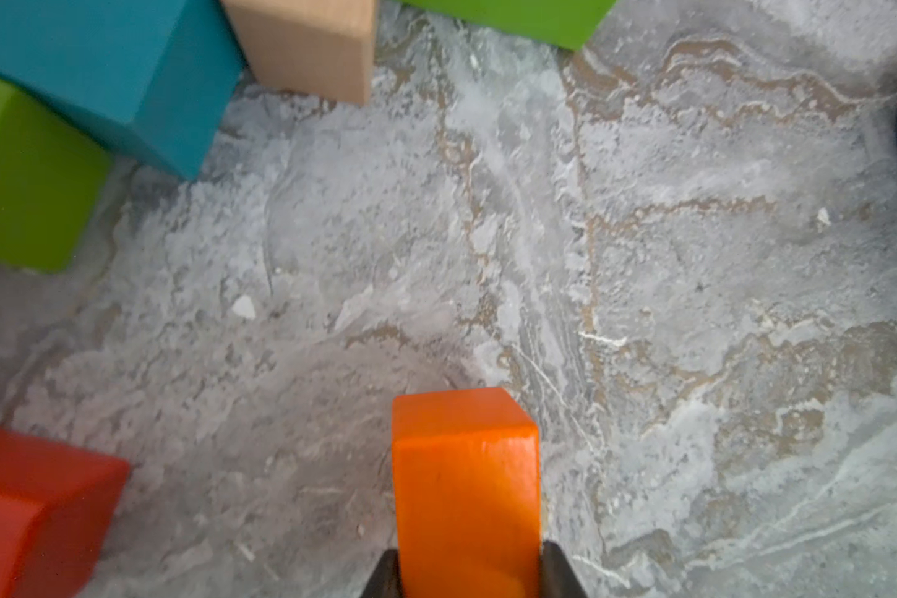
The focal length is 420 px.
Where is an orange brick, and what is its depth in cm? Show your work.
Location: (463, 435)
Edges: (398, 540), (540, 538)
Span in the image = √((540 - 398)² + (540 - 538)²) = 142 px
True span ≈ 2.9 cm
Distance from the camera = focal length × true span / span in the image = 420 × 2.9 / 142 = 8.6 cm
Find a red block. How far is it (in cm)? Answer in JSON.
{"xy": [0, 502], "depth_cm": 7.2}
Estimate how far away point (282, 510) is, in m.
0.109
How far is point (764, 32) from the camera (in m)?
0.148
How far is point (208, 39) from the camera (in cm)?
8.9
